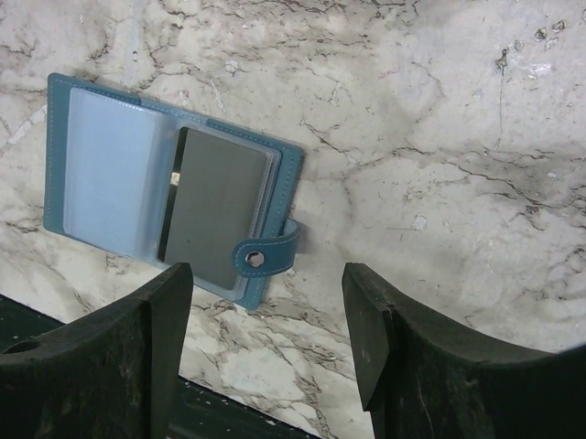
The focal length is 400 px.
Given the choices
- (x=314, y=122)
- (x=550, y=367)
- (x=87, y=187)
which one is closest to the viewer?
(x=550, y=367)

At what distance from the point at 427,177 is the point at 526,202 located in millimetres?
48

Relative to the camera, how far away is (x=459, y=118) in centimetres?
19.1

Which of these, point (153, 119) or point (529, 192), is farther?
point (153, 119)

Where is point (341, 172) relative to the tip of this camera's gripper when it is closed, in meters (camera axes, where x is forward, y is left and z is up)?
(0.064, -0.035, 0.045)

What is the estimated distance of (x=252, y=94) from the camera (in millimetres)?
214

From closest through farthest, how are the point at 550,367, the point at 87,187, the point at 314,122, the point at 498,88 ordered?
1. the point at 550,367
2. the point at 498,88
3. the point at 314,122
4. the point at 87,187

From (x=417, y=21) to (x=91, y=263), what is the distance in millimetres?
255

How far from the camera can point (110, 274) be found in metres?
0.277

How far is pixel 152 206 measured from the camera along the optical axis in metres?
0.236

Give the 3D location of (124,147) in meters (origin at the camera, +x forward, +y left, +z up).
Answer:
(0.229, 0.099, 0.042)

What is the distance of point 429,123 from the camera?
0.639 feet

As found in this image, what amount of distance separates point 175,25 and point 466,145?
6.53 inches

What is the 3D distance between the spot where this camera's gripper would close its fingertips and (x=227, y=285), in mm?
96

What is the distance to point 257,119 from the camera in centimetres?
21.7

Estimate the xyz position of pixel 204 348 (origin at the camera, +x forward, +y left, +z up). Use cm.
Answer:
(27.2, 6.1, -8.9)

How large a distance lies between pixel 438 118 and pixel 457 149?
18 mm

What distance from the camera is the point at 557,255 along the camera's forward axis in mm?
195

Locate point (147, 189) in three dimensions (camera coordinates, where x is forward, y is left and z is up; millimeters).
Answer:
(233, 86, 18)

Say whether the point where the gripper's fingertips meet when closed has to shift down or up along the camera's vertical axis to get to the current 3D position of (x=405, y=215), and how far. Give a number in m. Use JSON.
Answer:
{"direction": "up", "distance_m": 0.022}

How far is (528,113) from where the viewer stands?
182mm

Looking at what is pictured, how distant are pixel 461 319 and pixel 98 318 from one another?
18.9cm

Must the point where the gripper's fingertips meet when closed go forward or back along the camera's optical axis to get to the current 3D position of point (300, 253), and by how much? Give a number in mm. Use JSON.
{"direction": "forward", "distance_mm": 84}

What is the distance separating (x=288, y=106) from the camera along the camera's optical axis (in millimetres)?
211

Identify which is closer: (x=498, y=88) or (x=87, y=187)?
(x=498, y=88)

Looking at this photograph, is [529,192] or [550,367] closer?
[550,367]

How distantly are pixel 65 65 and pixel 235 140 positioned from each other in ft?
0.408
